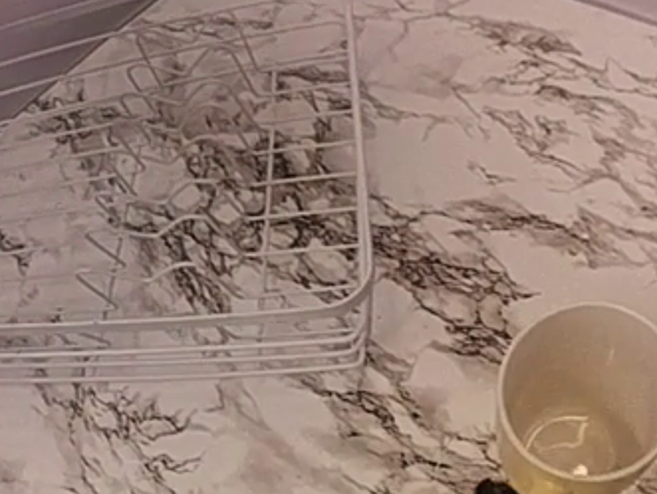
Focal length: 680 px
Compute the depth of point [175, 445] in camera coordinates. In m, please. 0.399 metres
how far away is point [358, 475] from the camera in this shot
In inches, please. 14.5 inches
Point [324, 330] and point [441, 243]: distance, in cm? 9.5 centimetres
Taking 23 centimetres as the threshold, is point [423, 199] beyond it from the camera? yes
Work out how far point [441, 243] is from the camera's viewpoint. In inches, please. 17.5 inches
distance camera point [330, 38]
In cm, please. 59.2 centimetres
